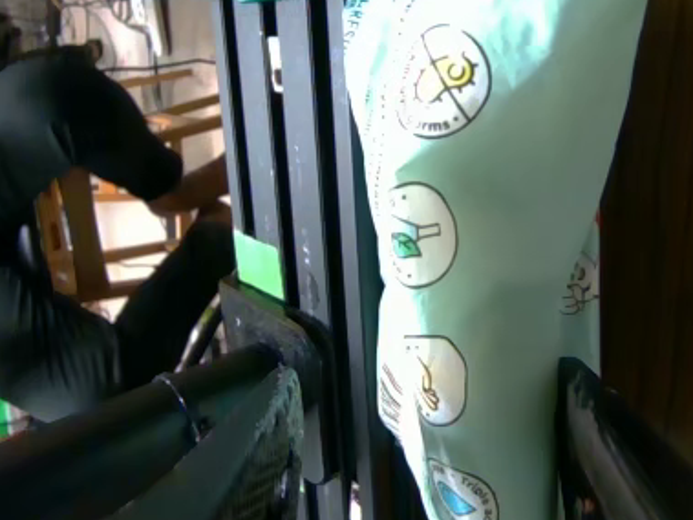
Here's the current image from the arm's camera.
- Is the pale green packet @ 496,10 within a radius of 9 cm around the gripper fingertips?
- yep
